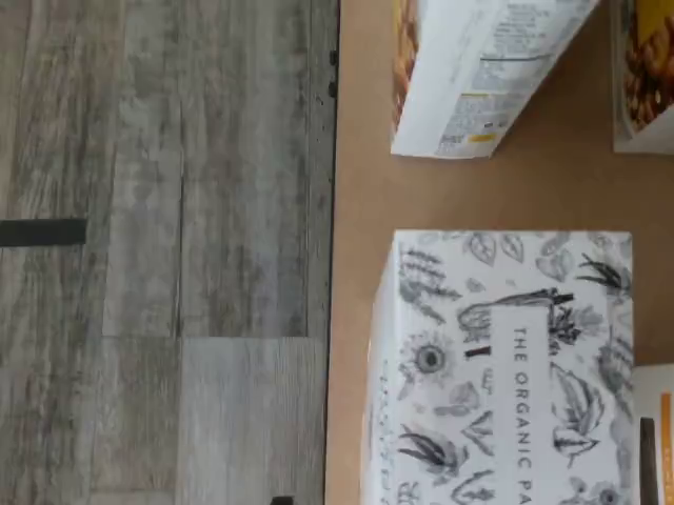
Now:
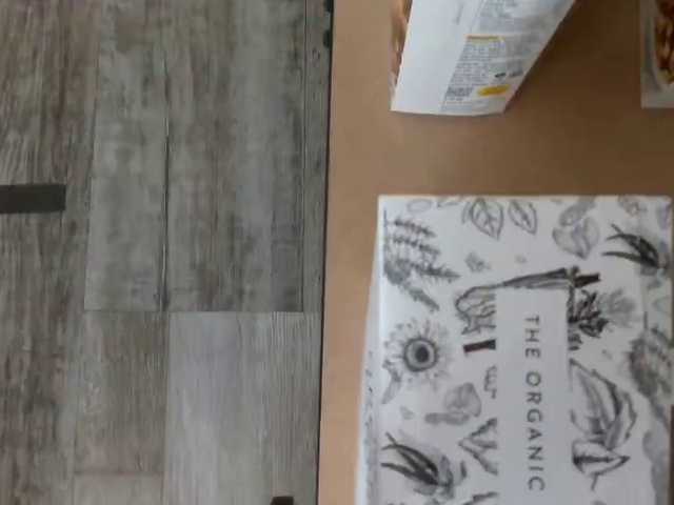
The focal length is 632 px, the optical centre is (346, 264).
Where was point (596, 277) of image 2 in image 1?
[571, 296]
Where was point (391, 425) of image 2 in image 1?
[405, 418]
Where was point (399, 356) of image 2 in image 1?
[412, 361]
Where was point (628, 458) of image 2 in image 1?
[598, 441]
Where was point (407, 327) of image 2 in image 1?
[418, 337]
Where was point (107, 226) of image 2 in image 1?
[125, 258]
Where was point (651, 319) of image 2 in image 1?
[615, 330]
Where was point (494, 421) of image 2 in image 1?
[490, 413]
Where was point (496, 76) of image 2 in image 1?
[485, 126]
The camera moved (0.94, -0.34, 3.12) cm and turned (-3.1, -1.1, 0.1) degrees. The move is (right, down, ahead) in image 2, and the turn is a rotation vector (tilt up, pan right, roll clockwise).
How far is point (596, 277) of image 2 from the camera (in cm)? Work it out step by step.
In image 1: (571, 296)
Lens distortion: small
With the camera's turn undone = (571, 296) rotated by (3.1, 1.1, -0.1) degrees = (585, 261)
Shift in y = 261 − 277 = -16 px
Pixels from centre = 261 − 264 = -3 px
Depth = (focal length × move down − pixels from centre × move ahead) / shift = (632 × (-0.34) − (-3) × 3.12) / (-16) = (-214.88 − (-9.36)) / (-16) = -205.52 / (-16) = 12.8 cm
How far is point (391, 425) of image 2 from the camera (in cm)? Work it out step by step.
In image 1: (405, 418)
Lens distortion: small
With the camera's turn undone = (405, 418) rotated by (3.1, 1.1, -0.1) degrees = (417, 382)
Shift in y = 382 − 425 = -43 px
Pixels from centre = 382 − 264 = 118 px
Depth = (focal length × move down − pixels from centre × move ahead) / shift = (632 × (-0.34) − 118 × 3.12) / (-43) = (-214.88 − 368.16) / (-43) = -583.04 / (-43) = 13.6 cm
